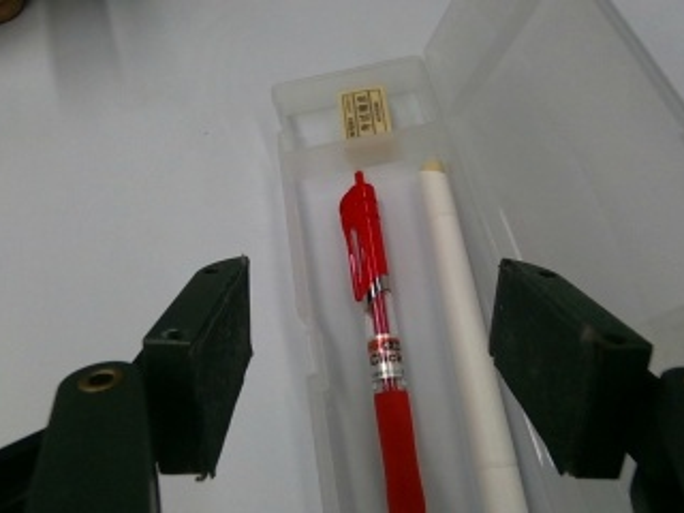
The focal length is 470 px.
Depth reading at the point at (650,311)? 4.6 inches
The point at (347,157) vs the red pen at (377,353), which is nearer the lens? the red pen at (377,353)
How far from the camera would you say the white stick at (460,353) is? 6.3 inches
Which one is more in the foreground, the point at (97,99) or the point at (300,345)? the point at (300,345)
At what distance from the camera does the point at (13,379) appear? 7.2 inches
